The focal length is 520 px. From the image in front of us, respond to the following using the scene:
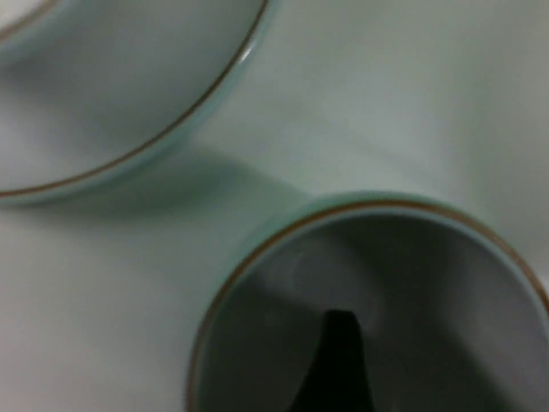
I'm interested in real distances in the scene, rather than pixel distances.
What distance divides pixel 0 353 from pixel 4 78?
0.282ft

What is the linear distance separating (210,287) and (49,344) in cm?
5.4

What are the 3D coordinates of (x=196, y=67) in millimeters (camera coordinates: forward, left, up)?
(158, 23, 42)

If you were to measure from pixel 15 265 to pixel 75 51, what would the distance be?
6.9cm

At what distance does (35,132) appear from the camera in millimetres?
154

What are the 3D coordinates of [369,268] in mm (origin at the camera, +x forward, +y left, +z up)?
(167, -31, -20)

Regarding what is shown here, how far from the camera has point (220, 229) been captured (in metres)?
0.170

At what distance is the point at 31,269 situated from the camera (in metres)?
0.168

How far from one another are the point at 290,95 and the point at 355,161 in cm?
3.0

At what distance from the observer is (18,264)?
0.550 ft

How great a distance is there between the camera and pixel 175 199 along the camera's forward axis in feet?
0.552

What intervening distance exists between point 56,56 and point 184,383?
10.9 centimetres

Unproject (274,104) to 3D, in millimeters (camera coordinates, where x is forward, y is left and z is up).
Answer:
(168, 0, 33)

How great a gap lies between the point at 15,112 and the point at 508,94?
15.3 centimetres

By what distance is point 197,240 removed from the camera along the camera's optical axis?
16.9 cm

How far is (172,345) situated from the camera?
0.172 m

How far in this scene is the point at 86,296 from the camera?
169 mm

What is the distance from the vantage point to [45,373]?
0.559 ft
